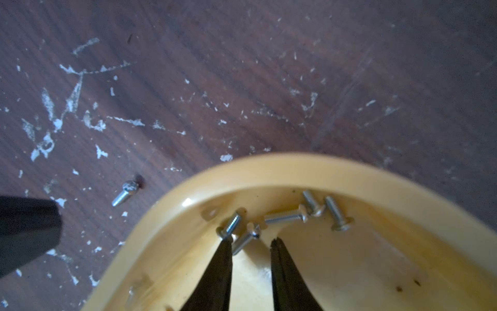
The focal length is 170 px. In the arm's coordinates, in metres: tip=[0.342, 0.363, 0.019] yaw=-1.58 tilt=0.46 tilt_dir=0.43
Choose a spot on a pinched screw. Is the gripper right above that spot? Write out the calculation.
Pinched screw: at (299, 214)
Where the gripper would land: (251, 244)
Gap right in the picture ≈ 0.027 m
Gap up in the picture ≈ 0.020 m
Picture right, in the arm's axes = (cos(yaw), sin(yaw)) = (cos(-1.58), sin(-1.58)) = (-0.009, -1.000)
Picture up, in the arm's axes = (-sin(yaw), cos(yaw)) = (1.000, -0.009)
Move = gap right * picture right + gap up * picture up = 0.027 * (-0.009, -1.000) + 0.020 * (1.000, -0.009) = (0.020, -0.027) m
Target = tip + move = (0.342, 0.363) + (0.020, -0.027) = (0.362, 0.336) m
Length of the move = sqrt(0.020^2 + (-0.027)^2) = 0.034 m
Lined up (within 0.02 m)? 0.034 >= 0.02, so no
